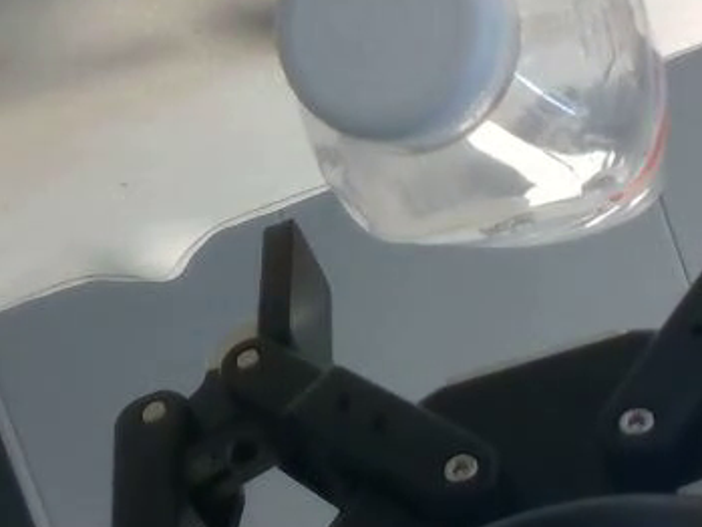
Compute the depth of the spot at pixel <441, 326> in camera coordinates. 4.0 ft
Compute the depth of the spot at pixel <632, 272> in camera coordinates. 3.9 ft
Compute the depth of the spot at pixel <45, 491> in camera coordinates. 4.5 ft
Compute the depth of the spot at pixel <477, 260> in camera coordinates. 3.9 ft
Compute the depth of the spot at pixel <369, 355> in camera coordinates. 4.0 ft
Compute the depth of the spot at pixel <381, 280> in camera coordinates. 4.0 ft
what is distance of the spot at pixel <485, 318> to the camera 3.9 ft
Estimate how far the spot at pixel <369, 355> lies from the spot at pixel <45, 491> in the physical scene. 1.4 ft
